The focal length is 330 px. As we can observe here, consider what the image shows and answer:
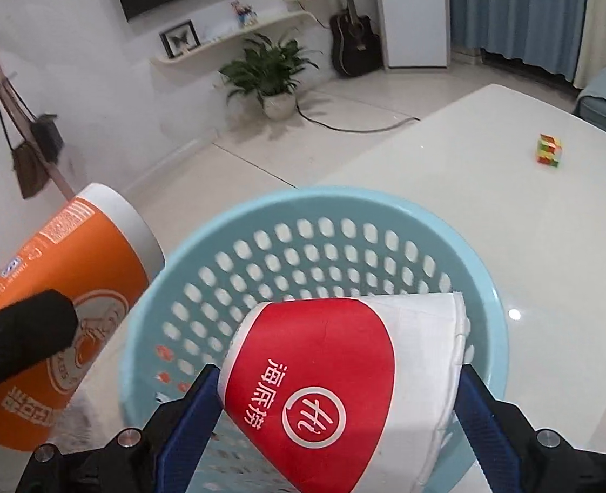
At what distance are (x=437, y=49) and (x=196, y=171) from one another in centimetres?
180.9

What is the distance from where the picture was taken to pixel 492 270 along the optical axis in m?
0.467

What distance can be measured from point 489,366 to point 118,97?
186.4 centimetres

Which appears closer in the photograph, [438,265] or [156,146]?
[438,265]

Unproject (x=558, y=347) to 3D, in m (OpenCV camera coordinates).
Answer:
(0.360, 0.134, 0.351)

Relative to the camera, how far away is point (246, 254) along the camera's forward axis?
31.1cm

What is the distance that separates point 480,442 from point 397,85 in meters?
2.251

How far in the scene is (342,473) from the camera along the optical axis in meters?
0.088

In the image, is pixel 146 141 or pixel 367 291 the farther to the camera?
pixel 146 141

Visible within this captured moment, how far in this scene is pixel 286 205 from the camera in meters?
0.293

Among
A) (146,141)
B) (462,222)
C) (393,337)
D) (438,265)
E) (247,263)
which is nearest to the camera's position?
(393,337)

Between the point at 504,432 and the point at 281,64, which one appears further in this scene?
the point at 281,64

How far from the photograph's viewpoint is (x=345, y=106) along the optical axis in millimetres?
1843

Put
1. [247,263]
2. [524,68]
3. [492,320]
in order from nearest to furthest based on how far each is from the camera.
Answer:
[492,320] < [247,263] < [524,68]

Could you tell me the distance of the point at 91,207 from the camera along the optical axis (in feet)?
0.374

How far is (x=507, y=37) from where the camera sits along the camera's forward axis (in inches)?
66.47

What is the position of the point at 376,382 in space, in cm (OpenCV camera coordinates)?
(2.3, 4.4, 10.0)

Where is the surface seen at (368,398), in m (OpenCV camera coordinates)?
(0.020, 0.048, 0.097)

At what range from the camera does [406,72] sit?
6.848 feet

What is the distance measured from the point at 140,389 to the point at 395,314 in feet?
0.621

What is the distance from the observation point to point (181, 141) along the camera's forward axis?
1779mm

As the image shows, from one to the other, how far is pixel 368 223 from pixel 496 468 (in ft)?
0.771

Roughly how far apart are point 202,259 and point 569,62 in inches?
98.10
